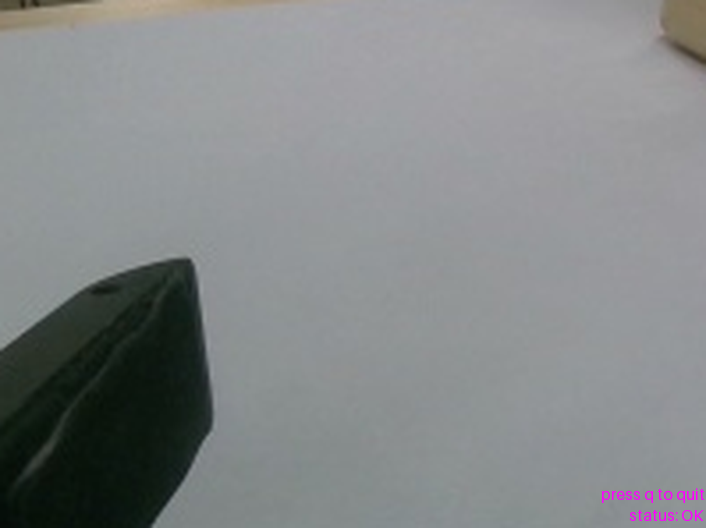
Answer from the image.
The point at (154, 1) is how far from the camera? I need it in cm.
approximately 51.3 centimetres
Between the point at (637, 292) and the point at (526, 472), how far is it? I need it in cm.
approximately 8.7 centimetres
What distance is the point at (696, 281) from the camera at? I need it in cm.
approximately 25.3 centimetres
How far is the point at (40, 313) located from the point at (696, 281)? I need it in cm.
approximately 21.0 centimetres
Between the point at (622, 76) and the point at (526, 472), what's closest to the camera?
the point at (526, 472)
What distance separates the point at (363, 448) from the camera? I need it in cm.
approximately 20.2 centimetres
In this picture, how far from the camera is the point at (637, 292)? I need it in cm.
approximately 24.9 centimetres
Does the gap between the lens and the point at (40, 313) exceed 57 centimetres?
nope
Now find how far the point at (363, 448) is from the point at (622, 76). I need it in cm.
approximately 27.4 centimetres
